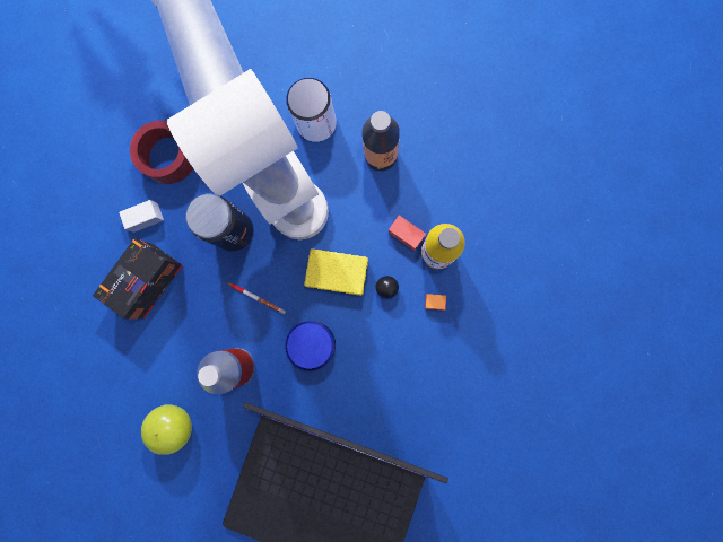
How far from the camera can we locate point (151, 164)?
0.962 meters

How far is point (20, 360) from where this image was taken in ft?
3.075

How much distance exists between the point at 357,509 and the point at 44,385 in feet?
1.983

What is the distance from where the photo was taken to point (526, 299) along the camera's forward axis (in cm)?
90.7

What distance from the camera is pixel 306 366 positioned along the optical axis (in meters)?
0.878

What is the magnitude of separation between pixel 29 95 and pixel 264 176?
74.1 centimetres

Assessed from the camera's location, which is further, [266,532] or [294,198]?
[266,532]

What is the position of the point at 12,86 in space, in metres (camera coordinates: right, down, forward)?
(-0.672, -0.356, 0.989)

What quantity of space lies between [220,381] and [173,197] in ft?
1.225

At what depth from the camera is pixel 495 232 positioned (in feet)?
3.022

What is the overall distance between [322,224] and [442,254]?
23.4 centimetres

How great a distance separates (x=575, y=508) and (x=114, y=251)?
933 millimetres

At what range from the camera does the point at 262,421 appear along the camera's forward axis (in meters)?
0.896

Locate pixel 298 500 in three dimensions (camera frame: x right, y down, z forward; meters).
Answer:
(-0.108, 0.394, 0.880)

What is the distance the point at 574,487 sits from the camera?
34.40 inches

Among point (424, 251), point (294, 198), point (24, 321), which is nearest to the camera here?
point (294, 198)

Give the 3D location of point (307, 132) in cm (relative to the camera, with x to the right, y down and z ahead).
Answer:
(-9.4, -24.3, 90.3)

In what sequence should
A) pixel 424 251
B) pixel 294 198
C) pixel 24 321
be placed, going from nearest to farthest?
1. pixel 294 198
2. pixel 424 251
3. pixel 24 321

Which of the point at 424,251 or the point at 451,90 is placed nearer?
the point at 424,251

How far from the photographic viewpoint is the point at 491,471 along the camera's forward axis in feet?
2.894

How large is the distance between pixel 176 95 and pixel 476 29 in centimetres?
57.6

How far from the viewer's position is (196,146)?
0.427 meters
